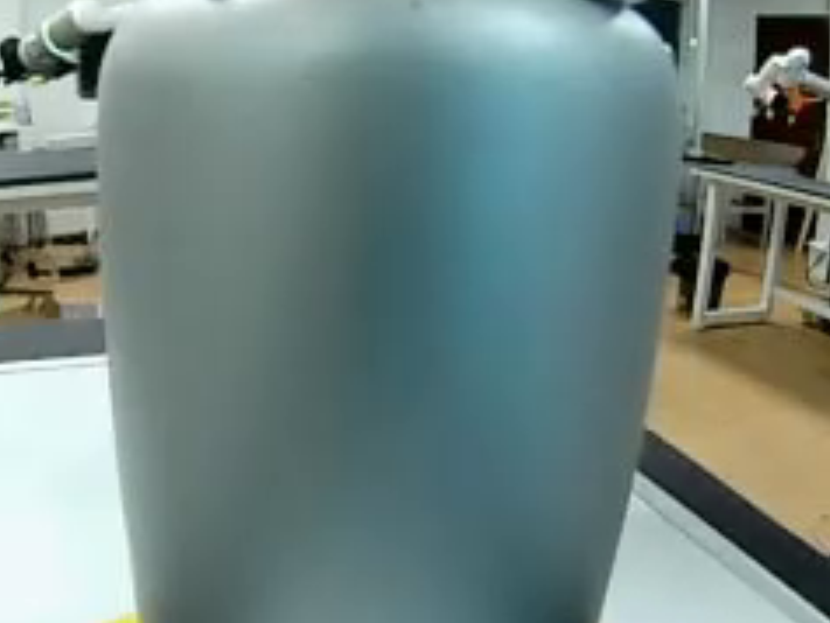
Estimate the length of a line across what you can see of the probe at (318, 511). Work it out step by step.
Physical span ≈ 5.3 cm
Edge pixels: (124, 511), (625, 511)
Span in pixels = 625 - 124 = 501 px
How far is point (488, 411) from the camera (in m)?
0.063
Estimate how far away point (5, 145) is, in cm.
340.6
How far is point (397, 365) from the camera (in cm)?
6.0
